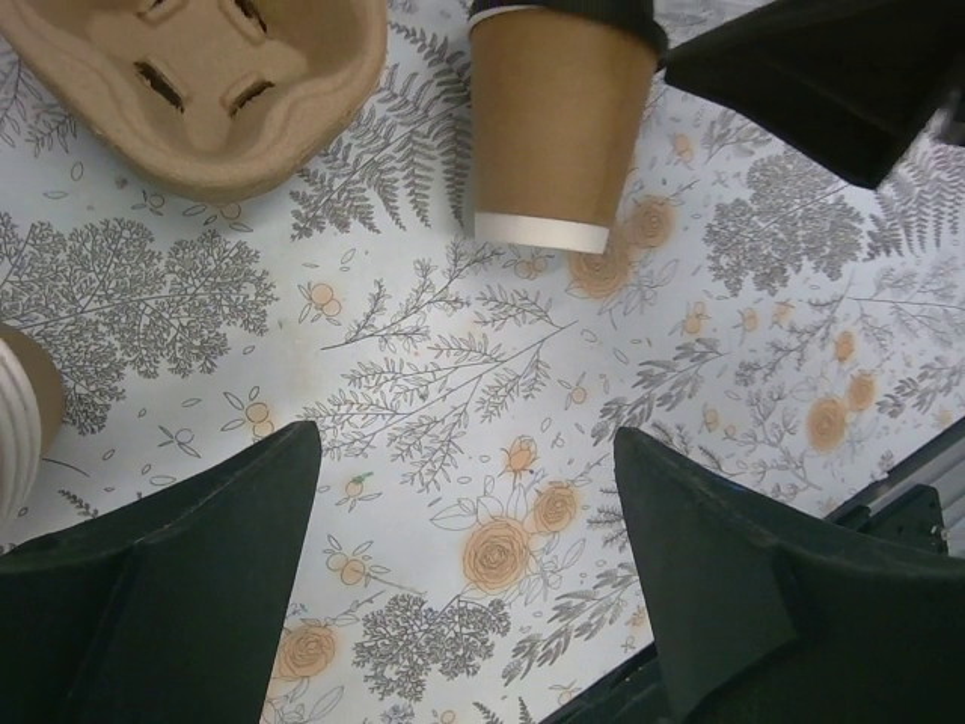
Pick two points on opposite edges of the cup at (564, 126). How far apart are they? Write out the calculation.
Physical size ≈ 7.0 cm
Edge pixels: (474, 126), (638, 126)
Size in the image = 638 - 474 = 164 px
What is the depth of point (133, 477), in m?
0.250
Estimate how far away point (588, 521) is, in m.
0.341
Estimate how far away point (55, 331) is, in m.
0.235
